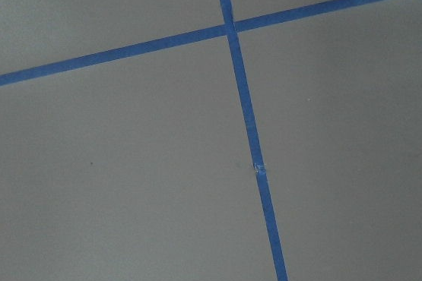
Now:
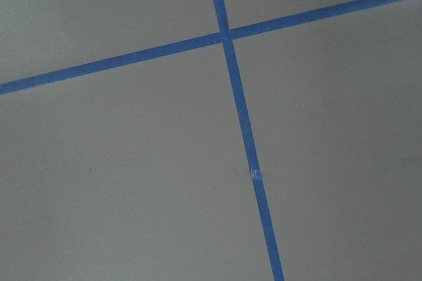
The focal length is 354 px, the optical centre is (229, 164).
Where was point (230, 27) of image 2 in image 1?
[235, 20]
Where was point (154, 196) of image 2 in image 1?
[156, 190]
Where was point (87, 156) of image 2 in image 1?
[89, 150]
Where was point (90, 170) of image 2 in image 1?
[92, 163]
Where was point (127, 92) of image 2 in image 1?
[129, 84]
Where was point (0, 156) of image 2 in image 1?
[0, 149]
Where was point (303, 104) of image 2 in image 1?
[309, 99]
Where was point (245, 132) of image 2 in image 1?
[249, 127]
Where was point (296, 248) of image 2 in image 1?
[300, 245]
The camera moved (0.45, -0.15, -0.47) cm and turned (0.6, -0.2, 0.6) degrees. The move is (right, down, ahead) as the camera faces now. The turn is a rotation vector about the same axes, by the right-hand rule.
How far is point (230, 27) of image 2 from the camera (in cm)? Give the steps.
In image 1: (235, 20)
Lens distortion: small
Without the rotation = (235, 20) rotated by (-0.6, 0.2, -0.6) degrees = (235, 24)
Disparity in x = 235 - 230 = 5 px, too small to triangulate
Depth by eye: about 33.9 cm
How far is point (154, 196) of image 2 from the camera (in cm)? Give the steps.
In image 1: (156, 190)
Lens distortion: small
Without the rotation = (156, 190) rotated by (-0.6, 0.2, -0.6) degrees = (158, 194)
Disparity in x = 158 - 154 = 4 px, too small to triangulate
Depth by eye: about 35.5 cm
